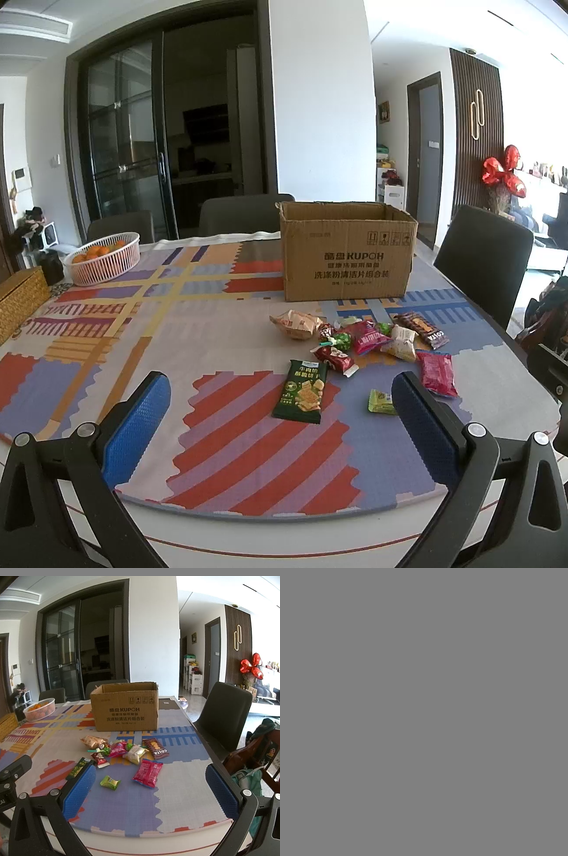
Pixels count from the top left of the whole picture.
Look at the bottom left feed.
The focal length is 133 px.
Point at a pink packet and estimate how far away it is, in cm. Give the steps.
Position in the image: (147, 772)
Edge pixels: (138, 769), (157, 776)
Size in the image = sqrt((157 - 138)^2 + (776 - 769)^2) = 20 px
Real size ≈ 4.6 cm
Distance from the camera = focal length * real size / size in the image = 133 * 4.6 / 20 = 30.6 cm
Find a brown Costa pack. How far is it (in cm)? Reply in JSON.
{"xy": [155, 748], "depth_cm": 37.5}
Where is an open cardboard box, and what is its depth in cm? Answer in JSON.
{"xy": [125, 707], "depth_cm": 42.8}
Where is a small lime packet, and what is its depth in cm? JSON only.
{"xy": [110, 783], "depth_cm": 25.9}
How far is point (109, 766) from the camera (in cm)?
32.1
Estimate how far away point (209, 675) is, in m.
3.273
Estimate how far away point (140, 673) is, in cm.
150.4
